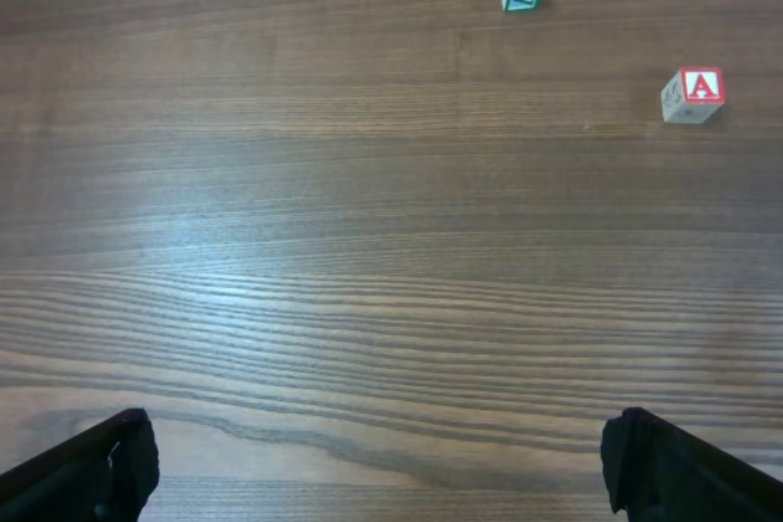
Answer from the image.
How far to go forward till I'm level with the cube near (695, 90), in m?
0.300
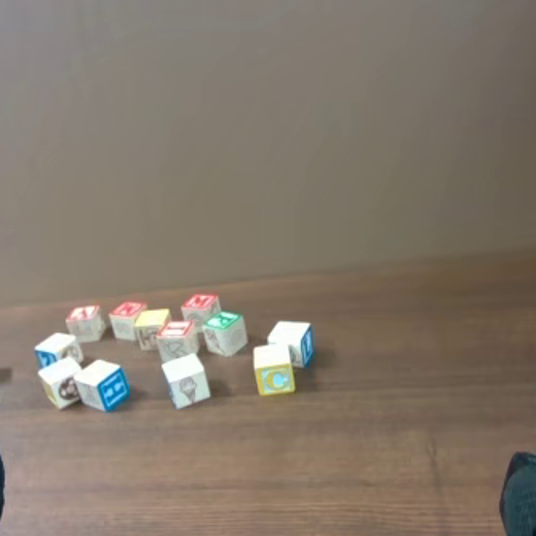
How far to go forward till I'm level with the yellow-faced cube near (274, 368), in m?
0.283
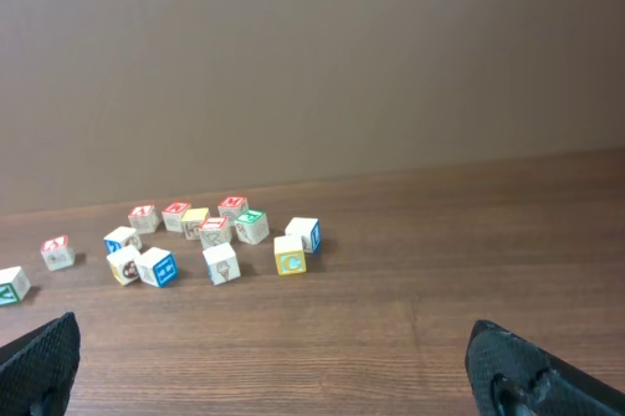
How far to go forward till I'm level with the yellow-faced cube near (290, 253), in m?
0.283
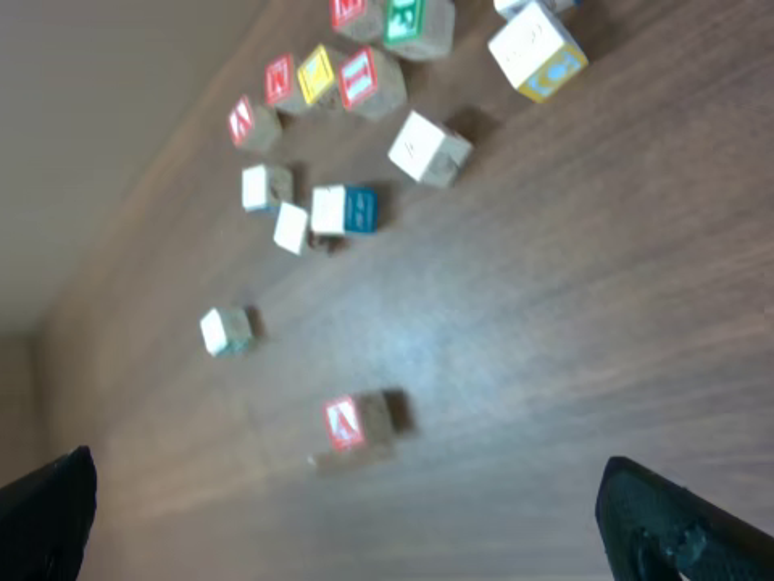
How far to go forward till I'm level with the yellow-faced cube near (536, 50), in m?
0.202
